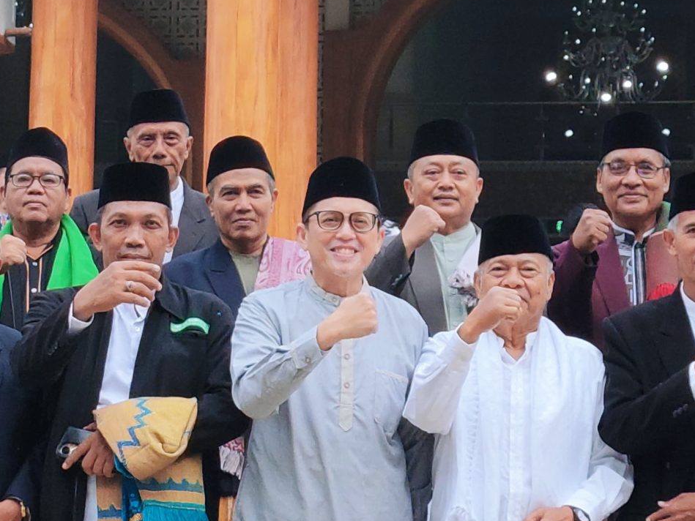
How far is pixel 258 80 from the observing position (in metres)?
6.76

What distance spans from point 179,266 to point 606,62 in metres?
6.62

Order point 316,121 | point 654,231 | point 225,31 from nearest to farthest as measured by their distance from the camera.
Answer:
point 654,231 < point 225,31 < point 316,121

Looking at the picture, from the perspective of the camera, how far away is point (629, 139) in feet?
15.2

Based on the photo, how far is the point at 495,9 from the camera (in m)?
10.9

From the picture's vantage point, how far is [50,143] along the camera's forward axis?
207 inches

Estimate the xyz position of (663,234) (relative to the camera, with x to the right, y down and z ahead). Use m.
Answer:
(0.80, -0.07, 4.58)

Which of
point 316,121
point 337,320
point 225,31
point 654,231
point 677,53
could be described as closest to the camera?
point 337,320

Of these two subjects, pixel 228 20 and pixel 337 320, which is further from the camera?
pixel 228 20

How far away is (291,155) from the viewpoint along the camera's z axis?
7.51 m

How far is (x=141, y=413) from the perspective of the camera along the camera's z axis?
3.81 metres

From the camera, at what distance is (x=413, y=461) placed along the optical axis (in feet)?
13.2

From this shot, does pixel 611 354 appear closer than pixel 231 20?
Yes

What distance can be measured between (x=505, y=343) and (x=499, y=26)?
7176 mm

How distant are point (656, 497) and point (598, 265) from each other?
869 millimetres

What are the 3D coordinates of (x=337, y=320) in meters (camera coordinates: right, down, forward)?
(-0.02, 0.12, 3.67)

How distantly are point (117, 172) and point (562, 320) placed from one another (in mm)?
1199

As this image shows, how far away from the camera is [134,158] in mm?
5518

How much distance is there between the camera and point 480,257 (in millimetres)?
3972

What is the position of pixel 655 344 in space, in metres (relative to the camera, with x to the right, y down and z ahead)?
(0.68, 0.18, 3.94)

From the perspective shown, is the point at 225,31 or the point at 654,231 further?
the point at 225,31

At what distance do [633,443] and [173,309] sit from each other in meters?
1.05

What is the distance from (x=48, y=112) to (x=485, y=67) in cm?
395
